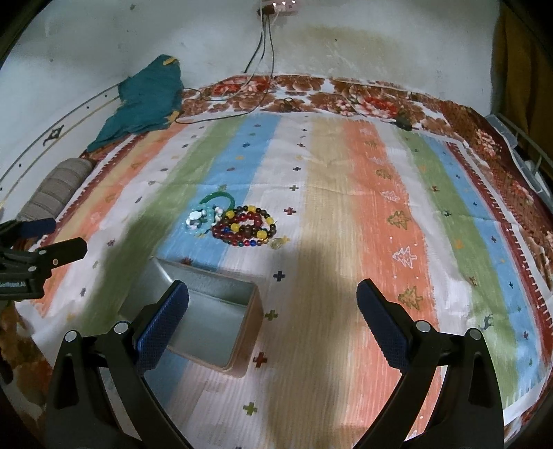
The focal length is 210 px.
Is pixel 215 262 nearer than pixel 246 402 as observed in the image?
No

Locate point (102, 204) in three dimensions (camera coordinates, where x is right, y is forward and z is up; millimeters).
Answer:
(-442, 406, 53)

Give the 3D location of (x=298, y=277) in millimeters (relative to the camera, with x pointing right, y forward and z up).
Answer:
(29, 272, -68)

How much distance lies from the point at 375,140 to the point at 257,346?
568mm

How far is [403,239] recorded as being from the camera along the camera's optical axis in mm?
299

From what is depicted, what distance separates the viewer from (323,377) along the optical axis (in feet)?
0.595

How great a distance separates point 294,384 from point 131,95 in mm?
1297

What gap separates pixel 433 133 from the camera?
58.1cm

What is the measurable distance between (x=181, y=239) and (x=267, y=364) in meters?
0.236

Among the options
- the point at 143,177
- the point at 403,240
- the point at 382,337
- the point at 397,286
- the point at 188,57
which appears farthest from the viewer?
the point at 188,57

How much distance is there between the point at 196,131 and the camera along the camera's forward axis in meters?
0.608

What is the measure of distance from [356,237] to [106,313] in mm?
403

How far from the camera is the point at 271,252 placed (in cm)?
30.2

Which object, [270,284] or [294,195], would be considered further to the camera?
[294,195]

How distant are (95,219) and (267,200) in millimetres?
418

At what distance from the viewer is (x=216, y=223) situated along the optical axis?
34.3 cm

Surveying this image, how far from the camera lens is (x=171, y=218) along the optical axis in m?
0.360

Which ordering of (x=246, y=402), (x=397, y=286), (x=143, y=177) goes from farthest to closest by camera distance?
(x=143, y=177)
(x=397, y=286)
(x=246, y=402)

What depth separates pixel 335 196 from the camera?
14.40 inches

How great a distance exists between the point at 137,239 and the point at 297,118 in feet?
1.873

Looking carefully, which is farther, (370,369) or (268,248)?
(268,248)

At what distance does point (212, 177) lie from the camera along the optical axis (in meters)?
0.435

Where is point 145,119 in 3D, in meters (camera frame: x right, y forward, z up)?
(-0.552, 0.694, 0.448)
